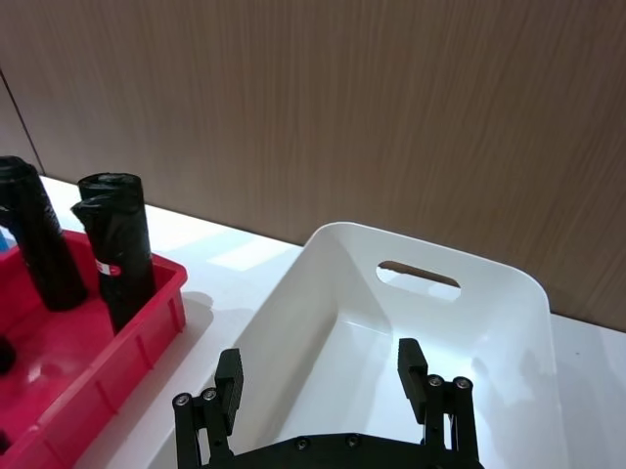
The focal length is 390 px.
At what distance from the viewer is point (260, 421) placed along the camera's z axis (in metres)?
0.313

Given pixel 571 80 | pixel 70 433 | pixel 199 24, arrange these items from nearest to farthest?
pixel 70 433 < pixel 571 80 < pixel 199 24

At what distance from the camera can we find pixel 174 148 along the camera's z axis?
19.69 inches

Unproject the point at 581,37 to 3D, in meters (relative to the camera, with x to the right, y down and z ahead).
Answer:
(0.207, -0.151, 0.292)

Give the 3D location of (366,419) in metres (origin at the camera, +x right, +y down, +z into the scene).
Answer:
(0.048, 0.161, 0.333)

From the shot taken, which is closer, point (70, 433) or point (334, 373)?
point (70, 433)

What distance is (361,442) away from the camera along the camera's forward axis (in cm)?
11.0

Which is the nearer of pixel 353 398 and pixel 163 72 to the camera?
pixel 353 398

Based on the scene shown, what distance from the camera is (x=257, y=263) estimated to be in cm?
48.8

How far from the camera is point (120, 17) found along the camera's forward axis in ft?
1.378

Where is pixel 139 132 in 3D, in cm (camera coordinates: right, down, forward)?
(-22.7, -13.6, 50.6)

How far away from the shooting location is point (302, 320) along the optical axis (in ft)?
1.175

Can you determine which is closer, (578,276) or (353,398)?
(353,398)

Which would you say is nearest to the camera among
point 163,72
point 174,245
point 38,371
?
point 38,371

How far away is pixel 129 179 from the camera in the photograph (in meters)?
0.314

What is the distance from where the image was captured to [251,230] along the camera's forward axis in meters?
0.538

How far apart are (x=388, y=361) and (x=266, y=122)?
11.25 inches

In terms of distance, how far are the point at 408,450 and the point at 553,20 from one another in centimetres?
33.0

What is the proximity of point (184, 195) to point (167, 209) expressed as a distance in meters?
0.047

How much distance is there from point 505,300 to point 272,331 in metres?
0.203

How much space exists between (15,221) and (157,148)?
21.2 centimetres

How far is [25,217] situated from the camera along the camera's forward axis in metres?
0.335

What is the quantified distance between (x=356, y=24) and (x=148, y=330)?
12.95 inches
